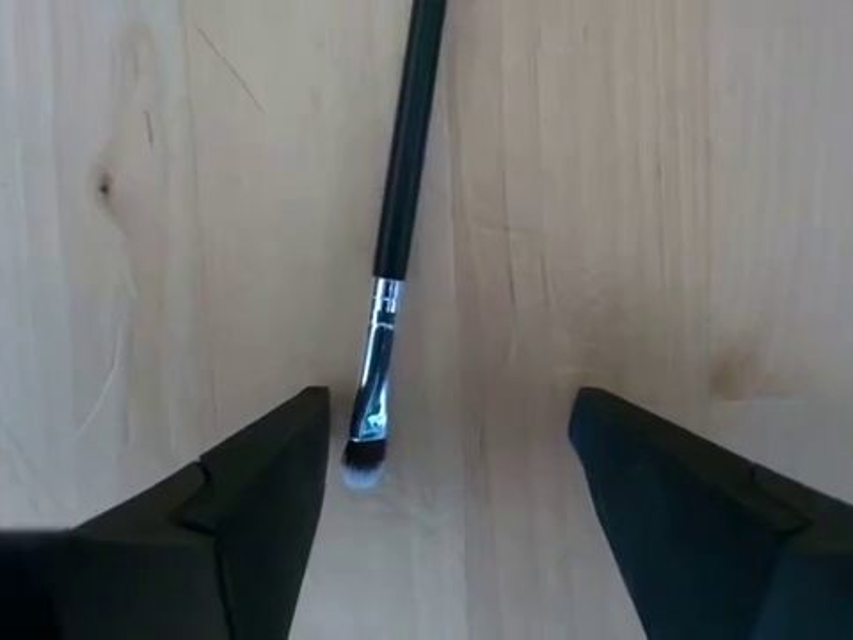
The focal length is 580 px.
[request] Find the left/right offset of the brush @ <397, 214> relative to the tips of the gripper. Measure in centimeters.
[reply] left by 1.2
